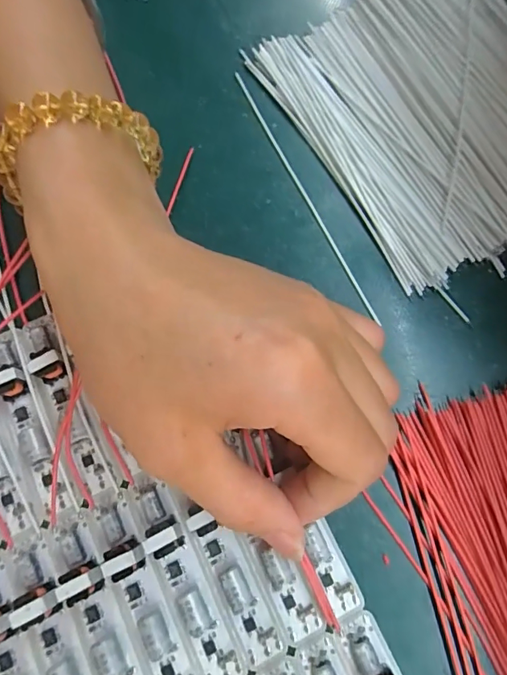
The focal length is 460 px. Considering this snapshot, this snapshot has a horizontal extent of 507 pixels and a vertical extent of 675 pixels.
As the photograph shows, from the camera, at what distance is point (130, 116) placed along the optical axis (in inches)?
6.16

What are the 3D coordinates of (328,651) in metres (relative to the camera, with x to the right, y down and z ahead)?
(0.026, 0.107, 0.153)

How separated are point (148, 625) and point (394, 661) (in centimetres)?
8.3

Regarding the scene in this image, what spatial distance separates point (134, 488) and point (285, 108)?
18.0 centimetres

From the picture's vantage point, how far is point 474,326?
18.2 centimetres

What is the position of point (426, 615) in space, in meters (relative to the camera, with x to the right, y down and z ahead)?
(0.061, 0.098, 0.155)

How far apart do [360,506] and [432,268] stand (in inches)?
3.98

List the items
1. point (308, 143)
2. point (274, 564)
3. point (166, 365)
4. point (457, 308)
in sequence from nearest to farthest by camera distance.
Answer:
point (166, 365)
point (274, 564)
point (457, 308)
point (308, 143)

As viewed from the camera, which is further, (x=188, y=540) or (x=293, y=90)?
(x=293, y=90)

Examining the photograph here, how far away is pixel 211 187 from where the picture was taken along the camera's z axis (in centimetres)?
20.5

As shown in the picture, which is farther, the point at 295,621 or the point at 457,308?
the point at 457,308

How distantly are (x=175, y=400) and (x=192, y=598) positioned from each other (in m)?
0.08

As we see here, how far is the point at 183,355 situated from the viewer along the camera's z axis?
113 mm

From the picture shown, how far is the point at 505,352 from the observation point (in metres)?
0.18

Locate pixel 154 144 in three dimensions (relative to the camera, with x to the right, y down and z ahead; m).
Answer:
(-0.036, -0.071, 0.171)

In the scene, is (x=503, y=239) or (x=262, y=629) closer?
(x=262, y=629)

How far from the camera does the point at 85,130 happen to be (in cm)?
14.6

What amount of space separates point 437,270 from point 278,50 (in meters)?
0.13

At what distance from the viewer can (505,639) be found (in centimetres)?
14.9

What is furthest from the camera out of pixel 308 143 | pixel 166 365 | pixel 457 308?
pixel 308 143

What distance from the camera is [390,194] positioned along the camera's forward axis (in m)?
0.20

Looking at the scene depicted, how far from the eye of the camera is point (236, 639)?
0.511ft

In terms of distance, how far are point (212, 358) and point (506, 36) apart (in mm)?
210
